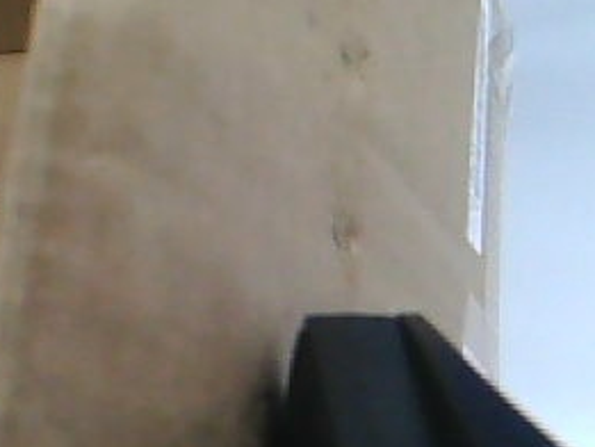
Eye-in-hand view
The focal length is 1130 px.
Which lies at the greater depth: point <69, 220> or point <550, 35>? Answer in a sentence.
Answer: Out of point <69, 220> and point <550, 35>, the one further from the camera is point <550, 35>.
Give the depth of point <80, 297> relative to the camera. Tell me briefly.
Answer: The picture puts point <80, 297> at a depth of 7.9 centimeters.
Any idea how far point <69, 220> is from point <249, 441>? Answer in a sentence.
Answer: Point <249, 441> lies at a distance from point <69, 220> of about 3.4 centimeters.
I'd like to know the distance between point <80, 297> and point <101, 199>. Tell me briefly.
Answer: distance from point <80, 297> to point <101, 199> is roughly 0.7 centimeters
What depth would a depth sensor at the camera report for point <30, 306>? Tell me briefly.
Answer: The depth of point <30, 306> is 7.6 centimeters.
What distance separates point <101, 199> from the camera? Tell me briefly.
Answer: Point <101, 199> is at a depth of 8.2 centimeters.
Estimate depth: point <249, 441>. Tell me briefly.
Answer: The range from the camera to point <249, 441> is 10.4 centimeters.
